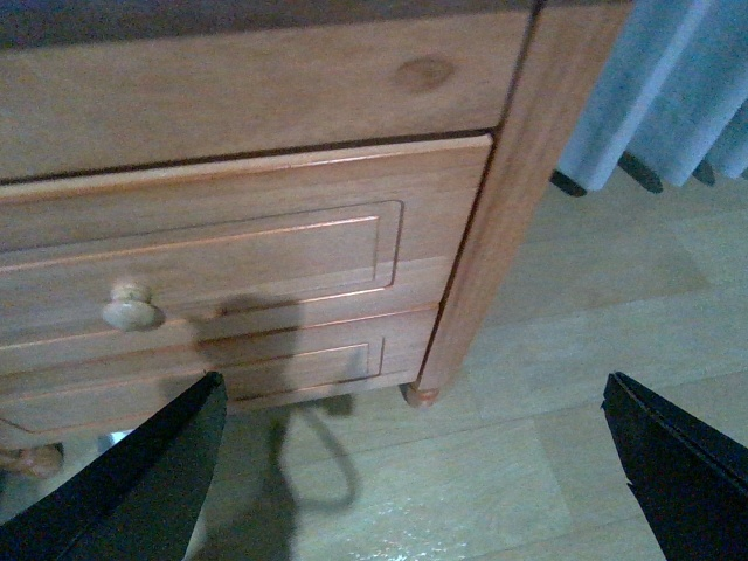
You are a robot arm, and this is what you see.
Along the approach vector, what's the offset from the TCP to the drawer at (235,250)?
Approx. 142 mm
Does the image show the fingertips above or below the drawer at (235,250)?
Below
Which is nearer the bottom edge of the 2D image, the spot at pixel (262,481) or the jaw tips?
The spot at pixel (262,481)
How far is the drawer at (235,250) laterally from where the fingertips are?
Left: 80 mm
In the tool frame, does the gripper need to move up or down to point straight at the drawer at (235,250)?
Down
